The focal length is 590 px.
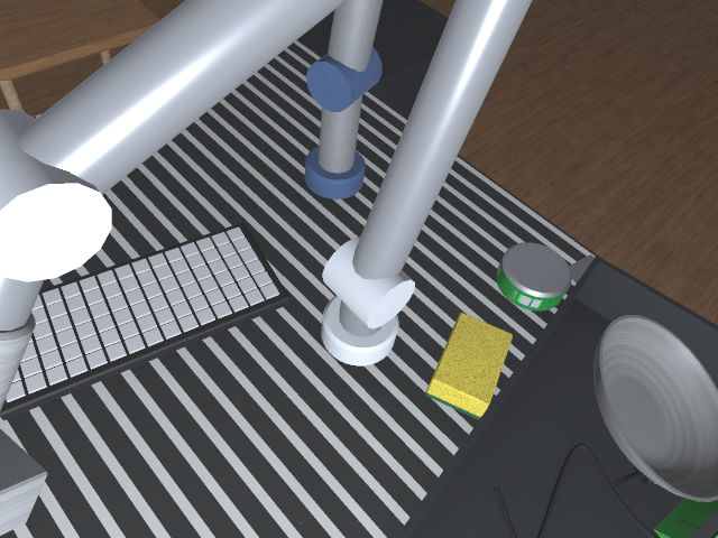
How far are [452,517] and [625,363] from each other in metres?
0.227

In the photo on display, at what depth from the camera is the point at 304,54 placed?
996mm

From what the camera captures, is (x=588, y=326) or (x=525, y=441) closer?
(x=525, y=441)

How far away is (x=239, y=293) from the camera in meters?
0.657

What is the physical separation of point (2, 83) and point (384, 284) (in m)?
1.252

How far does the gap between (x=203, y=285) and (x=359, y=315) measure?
200 millimetres

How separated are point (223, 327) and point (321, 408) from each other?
0.454ft

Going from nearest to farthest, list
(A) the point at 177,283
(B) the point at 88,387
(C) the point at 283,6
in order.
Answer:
(C) the point at 283,6
(B) the point at 88,387
(A) the point at 177,283

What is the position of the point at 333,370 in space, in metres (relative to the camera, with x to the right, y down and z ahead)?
(-0.027, 0.108, 0.629)

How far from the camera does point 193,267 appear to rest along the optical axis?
673 millimetres

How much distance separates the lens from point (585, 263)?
0.764m

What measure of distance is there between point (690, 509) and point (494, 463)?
17.2 centimetres

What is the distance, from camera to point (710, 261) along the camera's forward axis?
1853mm

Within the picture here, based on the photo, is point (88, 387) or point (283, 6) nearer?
point (283, 6)

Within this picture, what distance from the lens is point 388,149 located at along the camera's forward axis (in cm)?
86.5

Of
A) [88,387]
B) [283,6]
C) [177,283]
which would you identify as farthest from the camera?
[177,283]

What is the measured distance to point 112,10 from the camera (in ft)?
5.038

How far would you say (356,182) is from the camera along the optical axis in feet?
2.542

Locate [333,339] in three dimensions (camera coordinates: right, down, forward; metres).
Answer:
(-0.026, 0.073, 0.615)

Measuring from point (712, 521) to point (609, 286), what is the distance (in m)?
0.268

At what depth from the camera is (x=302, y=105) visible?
907 mm

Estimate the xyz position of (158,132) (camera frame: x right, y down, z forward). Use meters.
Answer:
(-0.103, -0.070, 0.303)
